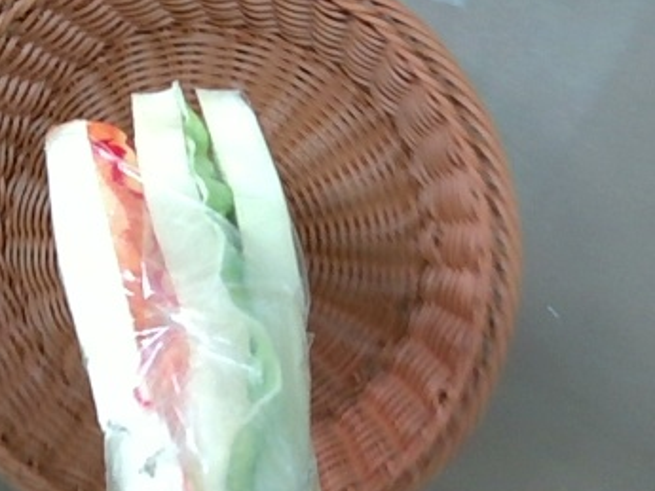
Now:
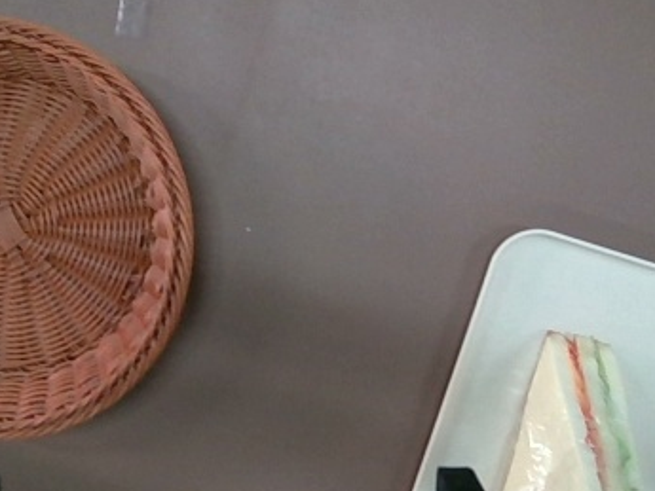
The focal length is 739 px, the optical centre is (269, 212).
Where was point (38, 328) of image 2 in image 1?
hidden
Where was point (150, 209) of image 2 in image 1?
[423, 259]
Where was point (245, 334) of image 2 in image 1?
[514, 455]
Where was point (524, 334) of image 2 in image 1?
out of view
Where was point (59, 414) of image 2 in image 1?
out of view
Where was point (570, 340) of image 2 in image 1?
out of view
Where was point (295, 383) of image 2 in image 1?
out of view
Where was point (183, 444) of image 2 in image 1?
out of view
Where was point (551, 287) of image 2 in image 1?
out of view
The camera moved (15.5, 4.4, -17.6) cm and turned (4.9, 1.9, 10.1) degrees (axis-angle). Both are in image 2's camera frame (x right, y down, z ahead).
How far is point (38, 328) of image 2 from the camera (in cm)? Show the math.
In image 1: hidden, so can't triangulate
Depth by eye ≈ 55.3 cm
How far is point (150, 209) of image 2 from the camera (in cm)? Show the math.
In image 1: (423, 259)
Lens distortion: small
With the camera's turn undone = (423, 259) rotated by (-4.9, -1.9, -10.1) degrees = (410, 296)
Disparity in x = 410 - 150 = 260 px
Pixels from centre = 410 - 269 = 141 px
Depth = (focal length · move right - pixels from centre · move ahead) / disparity = (739 · 15.5 - 141 · (-17.6)) / 260 = (11454.5 - (-2481.6)) / 260 = 13936.1 / 260 = 53.6 cm
